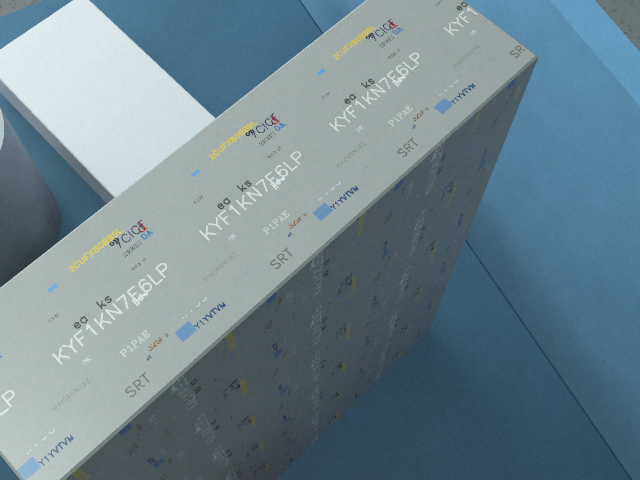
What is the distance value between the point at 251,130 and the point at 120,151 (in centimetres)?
28.8

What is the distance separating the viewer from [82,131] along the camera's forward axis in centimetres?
52.8

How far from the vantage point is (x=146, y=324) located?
22.8cm

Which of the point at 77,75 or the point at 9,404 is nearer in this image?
the point at 9,404

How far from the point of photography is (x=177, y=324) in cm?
22.8

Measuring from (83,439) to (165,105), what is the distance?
352mm

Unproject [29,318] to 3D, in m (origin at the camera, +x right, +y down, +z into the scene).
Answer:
(-0.080, 0.022, 0.229)

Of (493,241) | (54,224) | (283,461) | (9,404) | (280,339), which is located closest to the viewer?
(9,404)

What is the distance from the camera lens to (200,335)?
227mm

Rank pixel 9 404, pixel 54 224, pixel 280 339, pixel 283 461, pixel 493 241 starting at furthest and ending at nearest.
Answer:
pixel 493 241, pixel 54 224, pixel 283 461, pixel 280 339, pixel 9 404

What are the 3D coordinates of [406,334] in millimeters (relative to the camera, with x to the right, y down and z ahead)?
(48, 52, 463)

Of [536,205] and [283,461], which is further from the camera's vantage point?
[536,205]

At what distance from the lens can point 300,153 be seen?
25.1cm

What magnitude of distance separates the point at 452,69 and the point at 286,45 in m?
0.36

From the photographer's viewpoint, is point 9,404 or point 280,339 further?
point 280,339

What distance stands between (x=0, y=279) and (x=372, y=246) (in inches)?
12.68

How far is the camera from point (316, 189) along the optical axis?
0.25 m

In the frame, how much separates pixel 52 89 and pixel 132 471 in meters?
0.35

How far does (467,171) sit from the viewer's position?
0.995ft

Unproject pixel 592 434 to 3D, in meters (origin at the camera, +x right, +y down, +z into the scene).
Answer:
(0.160, 0.114, 0.490)

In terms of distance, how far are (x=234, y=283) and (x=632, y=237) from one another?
0.963 ft

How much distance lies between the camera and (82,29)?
0.56m

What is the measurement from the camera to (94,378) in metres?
0.22
